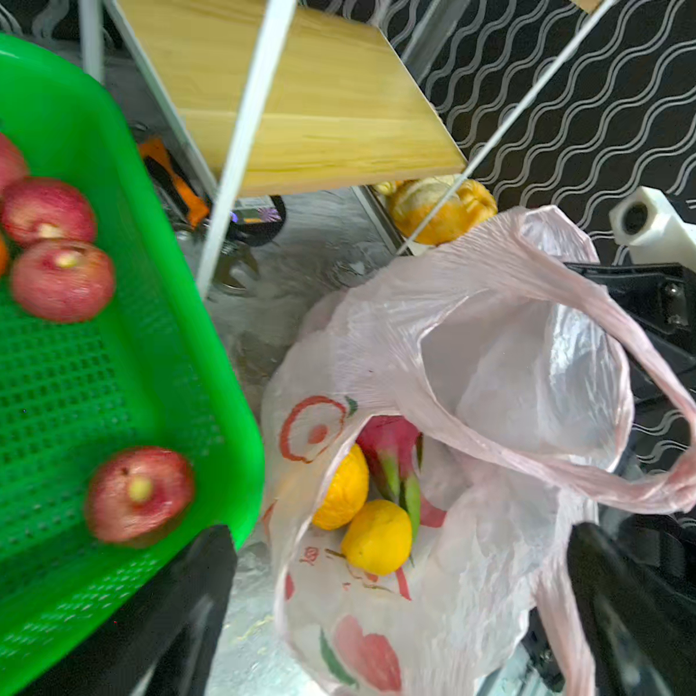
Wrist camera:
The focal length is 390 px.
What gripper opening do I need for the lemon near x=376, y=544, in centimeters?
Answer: 5
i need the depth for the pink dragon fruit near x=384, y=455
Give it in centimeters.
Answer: 36
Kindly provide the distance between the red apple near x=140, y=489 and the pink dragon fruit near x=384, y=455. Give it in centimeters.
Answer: 19
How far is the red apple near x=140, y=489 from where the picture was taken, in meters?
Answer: 0.24
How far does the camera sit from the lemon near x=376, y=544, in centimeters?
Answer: 31
